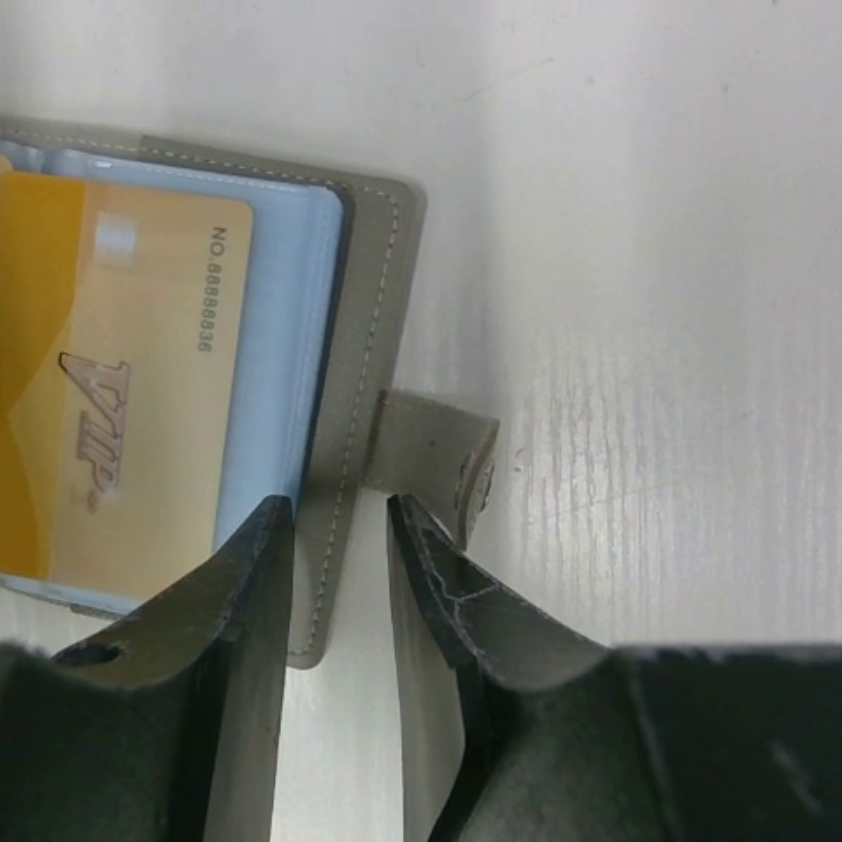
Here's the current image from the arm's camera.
### After mirroring the image left-to-right, is the wallet on the left or right side?
right

### Should the gripper head right in the camera's view if it wants to get sideways closer to the gold VIP card at (118,258)?
no

### Would the gold VIP card at (118,258) be on the right or left hand side of a person facing the camera head-on?
right

